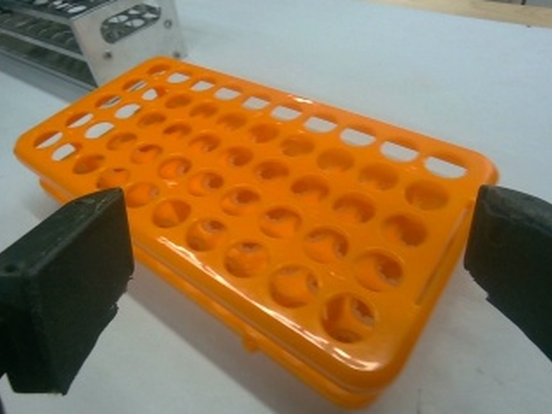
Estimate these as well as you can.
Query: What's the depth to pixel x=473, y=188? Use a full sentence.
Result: From the look of it, pixel x=473, y=188 is 16.1 centimetres from the camera.
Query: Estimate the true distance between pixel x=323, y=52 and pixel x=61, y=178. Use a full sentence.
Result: The real-world distance between pixel x=323, y=52 and pixel x=61, y=178 is approximately 26.2 centimetres.
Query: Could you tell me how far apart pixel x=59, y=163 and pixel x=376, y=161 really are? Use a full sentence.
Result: Going straight from pixel x=59, y=163 to pixel x=376, y=161 covers 16.9 centimetres.
